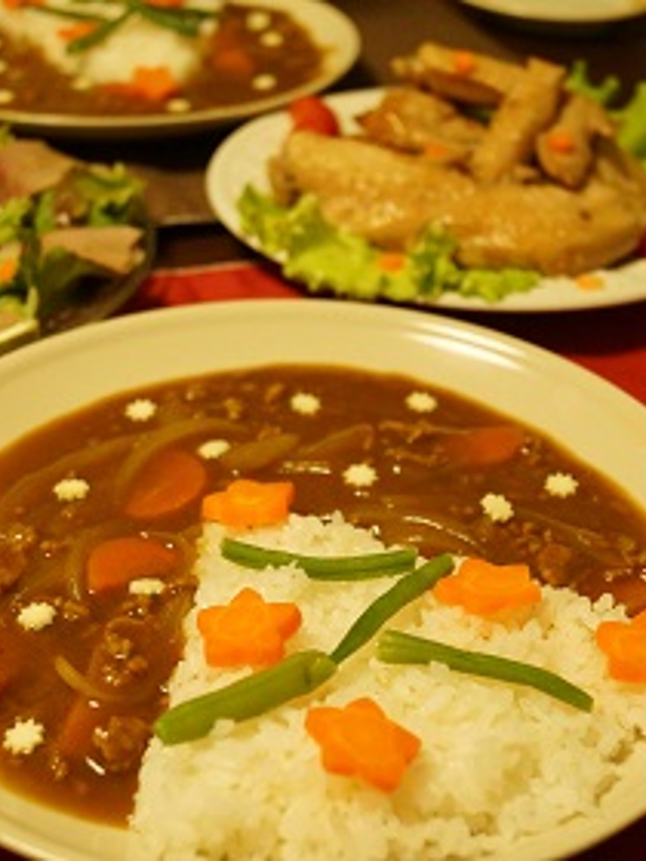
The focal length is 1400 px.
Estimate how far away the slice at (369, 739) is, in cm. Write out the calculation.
Edges: (310, 710), (407, 772)
Actual size ≈ 2.6 cm
Size in the image = √((407 - 310)² + (772 - 710)²) = 115 px
Depth = focal length · actual size / size in the image = 1400 · 2.6 / 115 = 31.7 cm
